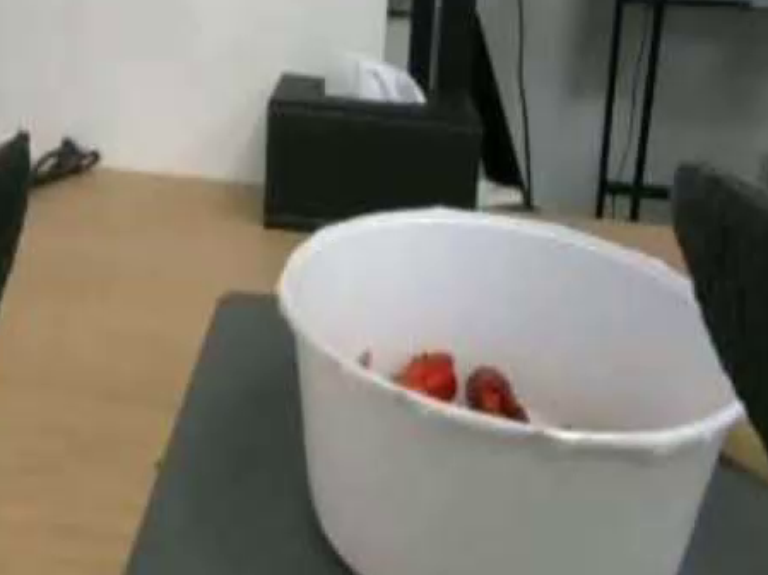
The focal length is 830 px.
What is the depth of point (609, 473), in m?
0.332
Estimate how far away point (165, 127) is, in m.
0.929
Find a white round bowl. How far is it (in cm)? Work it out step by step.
Position in the image: (525, 538)
Endpoints: (299, 356), (702, 498)
Apparent span = sqrt((702 - 299)^2 + (498 - 356)^2) = 427 px
Actual span ≈ 18.4 cm
Distance = focal length * actual span / apparent span = 830 * 18.4 / 427 = 35.8 cm
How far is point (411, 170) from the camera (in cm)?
77.9
